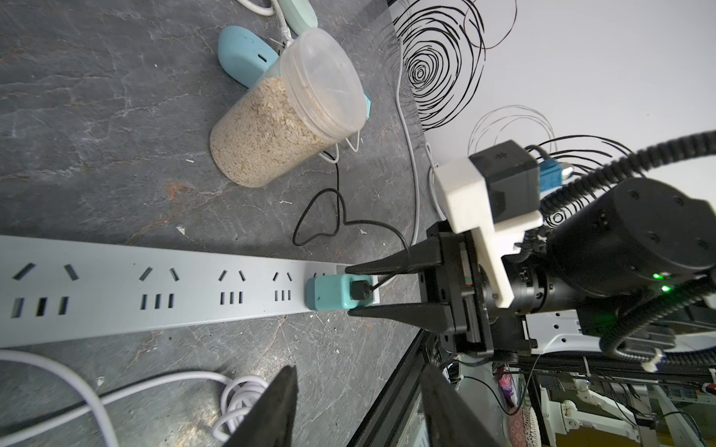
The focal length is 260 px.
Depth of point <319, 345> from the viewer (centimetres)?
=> 26.5 centimetres
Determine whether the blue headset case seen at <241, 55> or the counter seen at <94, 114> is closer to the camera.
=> the counter
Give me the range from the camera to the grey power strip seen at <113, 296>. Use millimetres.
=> 137 millimetres
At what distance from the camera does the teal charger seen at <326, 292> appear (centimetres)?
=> 22.4 centimetres
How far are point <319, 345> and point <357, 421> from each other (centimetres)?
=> 9.7 centimetres
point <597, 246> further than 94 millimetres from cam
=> yes
